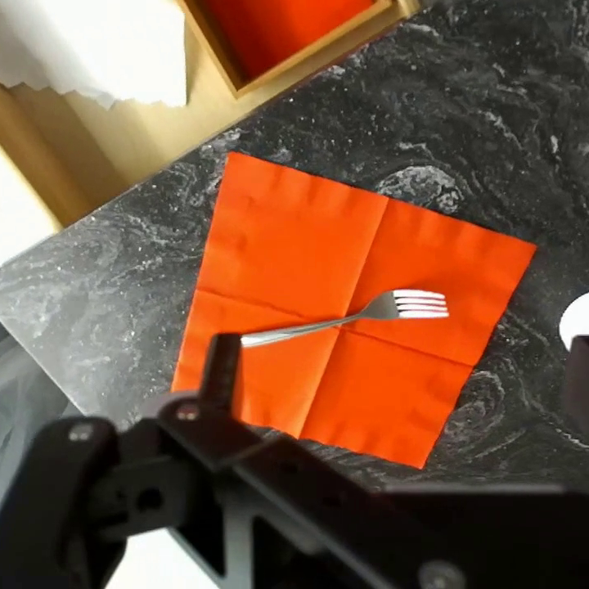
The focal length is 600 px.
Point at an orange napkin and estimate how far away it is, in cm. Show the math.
Position in the image: (317, 244)
Edges: (199, 275), (479, 358)
Apparent span = sqrt((479 - 199)^2 + (358 - 275)^2) = 292 px
True span ≈ 25.2 cm
Depth = focal length * true span / apparent span = 600 * 25.2 / 292 = 51.8 cm
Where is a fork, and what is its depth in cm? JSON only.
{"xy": [405, 303], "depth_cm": 50.1}
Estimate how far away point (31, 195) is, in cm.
55.9
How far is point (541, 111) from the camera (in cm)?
43.2
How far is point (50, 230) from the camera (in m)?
0.573
